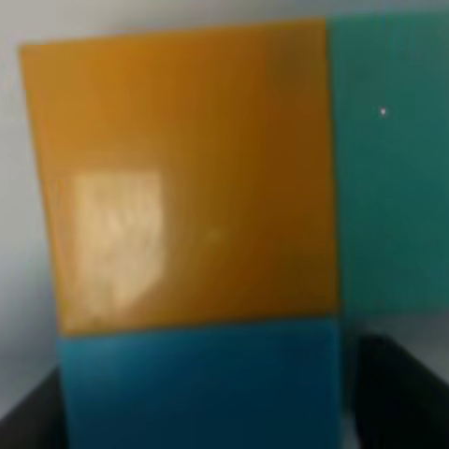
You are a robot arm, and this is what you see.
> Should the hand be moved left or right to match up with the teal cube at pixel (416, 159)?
Right.
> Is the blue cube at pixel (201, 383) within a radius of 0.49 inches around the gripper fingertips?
No.
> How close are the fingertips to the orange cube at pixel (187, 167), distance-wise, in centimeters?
5.2 centimeters.
